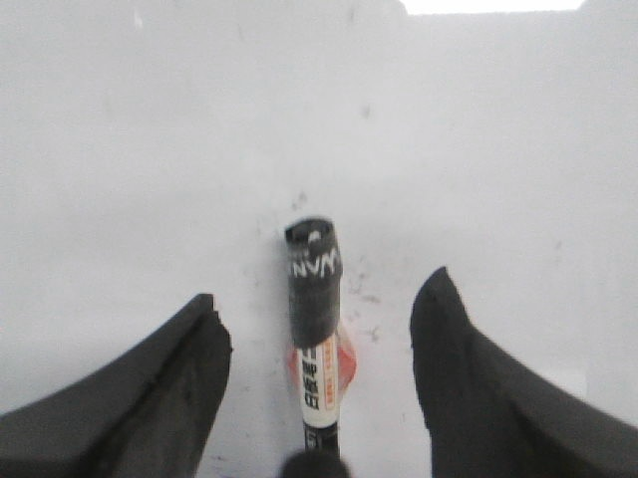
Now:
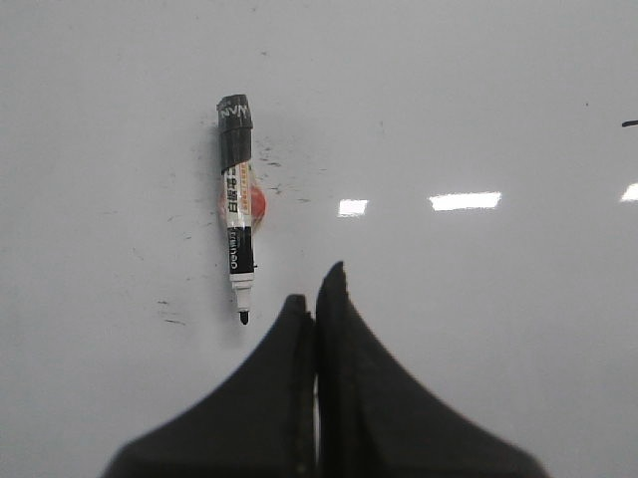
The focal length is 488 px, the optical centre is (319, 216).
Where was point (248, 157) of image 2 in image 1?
[335, 324]
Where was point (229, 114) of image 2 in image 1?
[307, 273]
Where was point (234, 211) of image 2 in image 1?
[314, 407]
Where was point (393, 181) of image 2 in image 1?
[559, 332]
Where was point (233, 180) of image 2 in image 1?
[313, 366]
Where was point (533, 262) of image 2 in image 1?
out of view
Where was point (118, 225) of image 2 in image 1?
hidden
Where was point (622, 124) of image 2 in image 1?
out of view
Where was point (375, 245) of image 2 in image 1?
hidden
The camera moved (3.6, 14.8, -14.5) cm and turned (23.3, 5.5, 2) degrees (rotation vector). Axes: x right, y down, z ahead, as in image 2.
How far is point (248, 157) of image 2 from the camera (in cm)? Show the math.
Match in image 1: (335, 324)
Lens distortion: small
With the camera's turn undone = (335, 324) rotated by (-23.3, -5.5, -2) degrees = (294, 568)
Parallax in y = 568 - 157 = 411 px
Pixels from centre = 568 - 216 = 352 px
Depth = (focal length × move down - pixels from centre × move ahead) / parallax = (488 × 14.8 - 352 × (-14.5)) / 411 = (7222.4 - (-5104)) / 411 = 12326.4 / 411 = 30.0 cm
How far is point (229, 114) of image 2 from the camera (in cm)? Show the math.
Match in image 1: (307, 273)
Lens distortion: small
With the camera's turn undone = (307, 273) rotated by (-23.3, -5.5, -2) degrees = (260, 500)
Parallax in y = 500 - 114 = 386 px
Pixels from centre = 500 - 216 = 284 px
Depth = (focal length × move down - pixels from centre × move ahead) / parallax = (488 × 14.8 - 284 × (-14.5)) / 386 = (7222.4 - (-4118)) / 386 = 11340.4 / 386 = 29.4 cm
